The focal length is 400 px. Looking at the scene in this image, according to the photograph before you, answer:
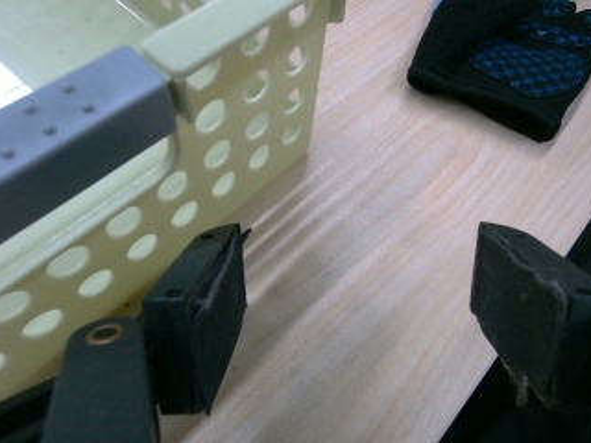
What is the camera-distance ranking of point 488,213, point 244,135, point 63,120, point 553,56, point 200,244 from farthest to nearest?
point 553,56 → point 488,213 → point 244,135 → point 200,244 → point 63,120

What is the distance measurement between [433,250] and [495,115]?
2.89 inches

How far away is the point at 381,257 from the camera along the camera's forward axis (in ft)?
0.46

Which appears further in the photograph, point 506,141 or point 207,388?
point 506,141

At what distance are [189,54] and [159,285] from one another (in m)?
0.04

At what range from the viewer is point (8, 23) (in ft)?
0.64

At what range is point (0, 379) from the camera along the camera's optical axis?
10.9cm

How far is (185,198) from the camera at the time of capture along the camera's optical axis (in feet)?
0.37

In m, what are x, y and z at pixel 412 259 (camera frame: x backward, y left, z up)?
(-0.139, -0.042, -0.013)

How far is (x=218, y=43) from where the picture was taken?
69 mm

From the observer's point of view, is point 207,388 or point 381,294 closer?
point 207,388

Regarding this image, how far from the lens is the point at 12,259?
0.444 feet

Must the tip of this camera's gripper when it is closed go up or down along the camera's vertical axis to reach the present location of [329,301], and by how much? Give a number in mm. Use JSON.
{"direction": "down", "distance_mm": 19}

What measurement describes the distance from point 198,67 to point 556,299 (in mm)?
71

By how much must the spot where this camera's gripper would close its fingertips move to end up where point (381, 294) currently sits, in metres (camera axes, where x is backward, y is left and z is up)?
(-0.020, -0.010, -0.017)

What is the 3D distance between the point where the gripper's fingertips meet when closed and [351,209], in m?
0.04

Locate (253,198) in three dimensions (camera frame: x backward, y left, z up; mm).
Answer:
(-150, 15, 9)

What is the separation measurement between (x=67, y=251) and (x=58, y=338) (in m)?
0.04

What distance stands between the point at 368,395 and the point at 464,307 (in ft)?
0.14

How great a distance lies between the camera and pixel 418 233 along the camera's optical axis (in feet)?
0.47

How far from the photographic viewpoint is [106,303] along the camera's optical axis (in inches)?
4.75

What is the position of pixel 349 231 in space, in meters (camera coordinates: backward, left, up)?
(-0.144, -0.020, -0.004)

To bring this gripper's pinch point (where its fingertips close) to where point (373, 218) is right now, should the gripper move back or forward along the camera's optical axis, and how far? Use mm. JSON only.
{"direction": "forward", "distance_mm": 34}

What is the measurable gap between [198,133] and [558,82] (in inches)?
6.27

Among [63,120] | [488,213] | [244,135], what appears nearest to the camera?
[63,120]

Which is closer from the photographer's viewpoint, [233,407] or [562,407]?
[562,407]

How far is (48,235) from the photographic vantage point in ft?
0.46
